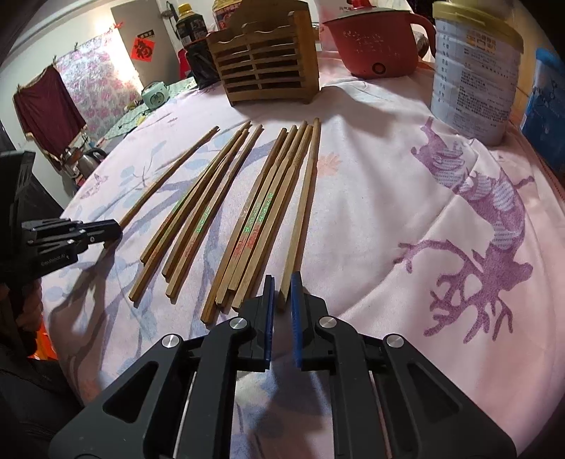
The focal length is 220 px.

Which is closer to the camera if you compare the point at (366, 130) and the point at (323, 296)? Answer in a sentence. The point at (323, 296) is in front.
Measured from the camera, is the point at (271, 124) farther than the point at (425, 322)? yes
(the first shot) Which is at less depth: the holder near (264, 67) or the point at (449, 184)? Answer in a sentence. The nearer one is the point at (449, 184).
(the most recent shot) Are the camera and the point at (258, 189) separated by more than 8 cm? yes
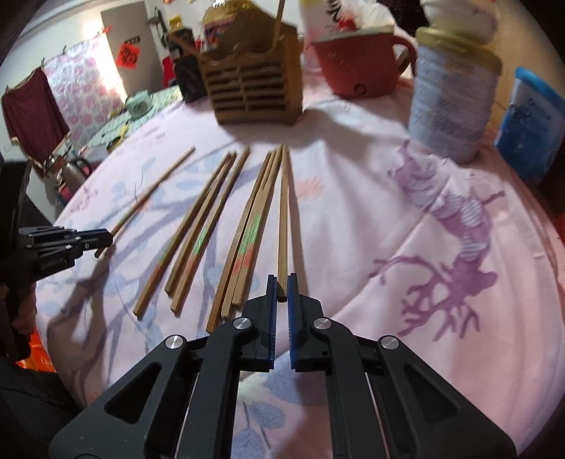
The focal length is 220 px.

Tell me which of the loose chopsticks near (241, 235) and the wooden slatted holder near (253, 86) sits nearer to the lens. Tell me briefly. Going with the loose chopsticks.
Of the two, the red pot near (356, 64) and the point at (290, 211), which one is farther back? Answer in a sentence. It's the red pot near (356, 64).
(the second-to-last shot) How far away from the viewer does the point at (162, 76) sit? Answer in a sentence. It's roughly 205.1 cm from the lens.
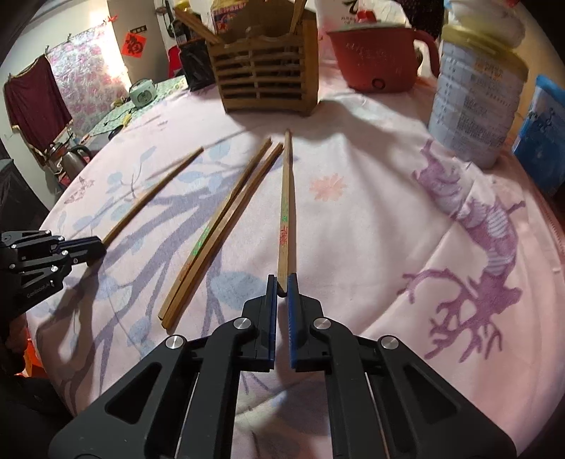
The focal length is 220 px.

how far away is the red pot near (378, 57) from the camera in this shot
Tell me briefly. 24.3 cm from the camera.
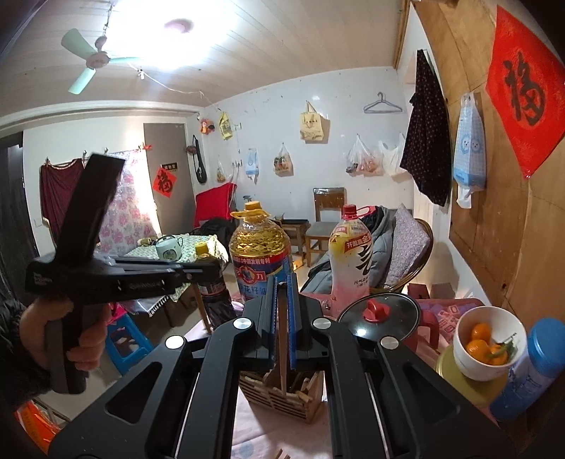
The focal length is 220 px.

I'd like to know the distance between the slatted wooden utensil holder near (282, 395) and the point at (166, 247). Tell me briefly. Roughly 163.2 cm in a straight line.
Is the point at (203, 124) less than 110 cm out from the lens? no
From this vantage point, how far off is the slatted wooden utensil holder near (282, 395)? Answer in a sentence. That's 25.8 cm.
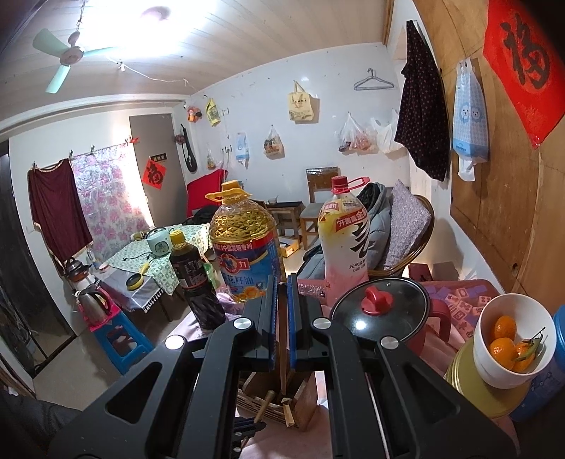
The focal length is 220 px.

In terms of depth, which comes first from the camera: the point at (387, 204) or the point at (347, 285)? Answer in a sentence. That would be the point at (347, 285).
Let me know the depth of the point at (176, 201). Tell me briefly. Estimated at 283.3 cm.
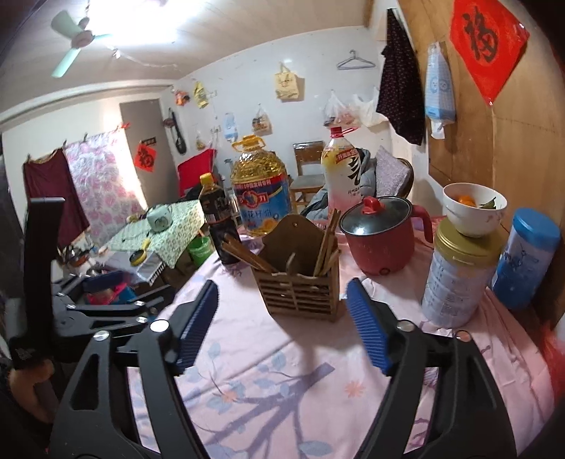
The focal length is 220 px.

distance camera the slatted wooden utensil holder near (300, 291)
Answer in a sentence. It's about 36.7 cm away.
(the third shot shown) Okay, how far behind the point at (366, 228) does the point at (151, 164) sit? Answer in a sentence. It's 9.2 cm farther away.
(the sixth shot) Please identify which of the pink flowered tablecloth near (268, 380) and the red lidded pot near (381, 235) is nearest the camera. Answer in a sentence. The pink flowered tablecloth is closer to the camera.
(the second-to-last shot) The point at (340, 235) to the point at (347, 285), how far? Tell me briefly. Straight line: 12.0 cm.
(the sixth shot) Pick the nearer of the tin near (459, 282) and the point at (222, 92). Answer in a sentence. That would be the tin near (459, 282).
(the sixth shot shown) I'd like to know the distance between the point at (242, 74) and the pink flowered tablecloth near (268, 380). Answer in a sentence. That's roughly 290.9 cm.
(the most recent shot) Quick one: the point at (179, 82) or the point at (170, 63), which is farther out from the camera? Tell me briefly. the point at (179, 82)
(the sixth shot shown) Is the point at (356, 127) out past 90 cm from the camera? yes
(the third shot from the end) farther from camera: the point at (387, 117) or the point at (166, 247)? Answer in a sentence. My answer is the point at (387, 117).
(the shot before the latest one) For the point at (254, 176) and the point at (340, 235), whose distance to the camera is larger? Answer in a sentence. The point at (254, 176) is the more distant one.
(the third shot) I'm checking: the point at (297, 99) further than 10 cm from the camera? yes
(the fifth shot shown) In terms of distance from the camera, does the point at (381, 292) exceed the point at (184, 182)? no
